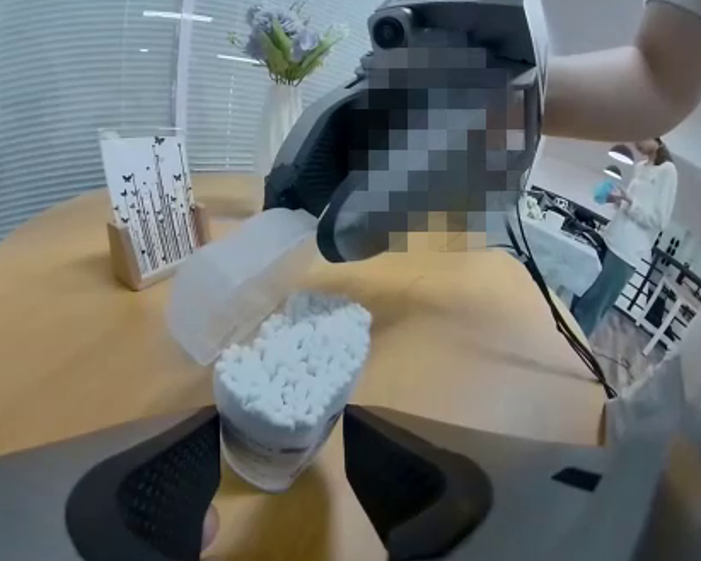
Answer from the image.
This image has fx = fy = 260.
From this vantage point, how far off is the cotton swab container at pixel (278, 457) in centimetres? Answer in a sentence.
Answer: From the lens, the cotton swab container at pixel (278, 457) is about 7.2 cm away.
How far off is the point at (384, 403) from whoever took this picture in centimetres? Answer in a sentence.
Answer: Measured from the camera, the point at (384, 403) is 16.2 cm away.
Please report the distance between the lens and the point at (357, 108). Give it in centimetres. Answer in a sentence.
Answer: In this image, the depth of the point at (357, 108) is roughly 12.6 cm.
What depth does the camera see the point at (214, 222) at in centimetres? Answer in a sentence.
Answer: The z-distance from the camera to the point at (214, 222) is 35.4 cm.
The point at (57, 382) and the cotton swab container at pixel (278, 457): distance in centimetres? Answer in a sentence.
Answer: The point at (57, 382) and the cotton swab container at pixel (278, 457) are 15.3 cm apart.
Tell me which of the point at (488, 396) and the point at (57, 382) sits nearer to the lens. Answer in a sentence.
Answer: From the camera's viewpoint, the closer of the point at (488, 396) and the point at (57, 382) is the point at (57, 382).
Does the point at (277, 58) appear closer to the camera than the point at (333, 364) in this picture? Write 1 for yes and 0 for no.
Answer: 0
